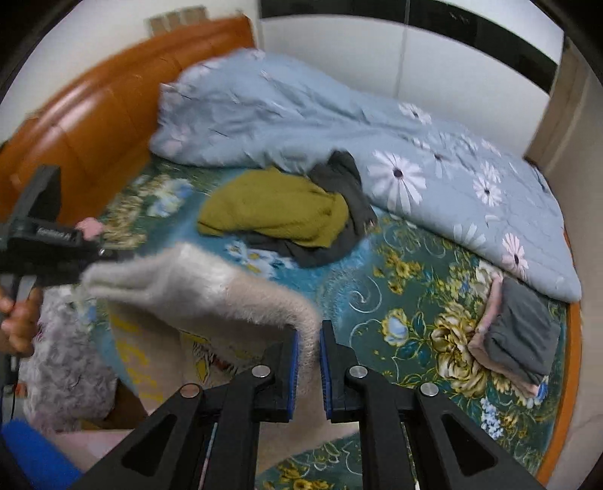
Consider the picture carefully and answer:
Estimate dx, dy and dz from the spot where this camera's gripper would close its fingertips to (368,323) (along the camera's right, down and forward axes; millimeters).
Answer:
(136, 95, 342)

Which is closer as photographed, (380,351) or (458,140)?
(380,351)

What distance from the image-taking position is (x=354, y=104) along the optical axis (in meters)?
0.801

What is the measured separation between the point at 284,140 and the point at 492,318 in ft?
2.687

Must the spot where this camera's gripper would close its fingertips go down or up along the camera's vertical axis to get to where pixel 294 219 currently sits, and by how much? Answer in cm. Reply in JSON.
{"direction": "up", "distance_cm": 14.3}

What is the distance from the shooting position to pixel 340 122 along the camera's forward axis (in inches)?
30.21

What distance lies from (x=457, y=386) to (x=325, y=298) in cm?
36.8

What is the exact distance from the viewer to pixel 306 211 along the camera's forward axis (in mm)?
572

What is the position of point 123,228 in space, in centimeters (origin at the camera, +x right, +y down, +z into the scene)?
(-66.3, -12.5, 65.8)

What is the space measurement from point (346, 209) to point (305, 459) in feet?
1.892

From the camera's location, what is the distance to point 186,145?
2.587 ft

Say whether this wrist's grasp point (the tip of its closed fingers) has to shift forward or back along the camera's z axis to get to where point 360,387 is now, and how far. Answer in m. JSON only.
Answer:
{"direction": "back", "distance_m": 0.051}

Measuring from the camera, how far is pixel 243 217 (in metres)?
0.608

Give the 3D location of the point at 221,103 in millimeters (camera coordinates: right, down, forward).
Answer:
(-332, -642, 732)

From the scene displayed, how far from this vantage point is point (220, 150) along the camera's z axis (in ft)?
2.513

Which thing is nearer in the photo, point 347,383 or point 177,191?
point 347,383

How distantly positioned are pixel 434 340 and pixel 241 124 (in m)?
0.955

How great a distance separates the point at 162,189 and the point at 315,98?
0.722 metres

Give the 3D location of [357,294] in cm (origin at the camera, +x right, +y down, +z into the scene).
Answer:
(11.9, 7.3, 51.1)

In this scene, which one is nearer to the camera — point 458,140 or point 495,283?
point 495,283

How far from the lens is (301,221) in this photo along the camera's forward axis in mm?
567

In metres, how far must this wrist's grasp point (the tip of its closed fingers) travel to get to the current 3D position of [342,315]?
0.375

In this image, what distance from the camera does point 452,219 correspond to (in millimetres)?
554

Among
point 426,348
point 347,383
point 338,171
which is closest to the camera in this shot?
point 347,383

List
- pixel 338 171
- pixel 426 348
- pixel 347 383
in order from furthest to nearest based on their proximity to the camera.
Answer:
1. pixel 338 171
2. pixel 426 348
3. pixel 347 383

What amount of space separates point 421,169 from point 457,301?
0.423m

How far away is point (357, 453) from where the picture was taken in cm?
33.0
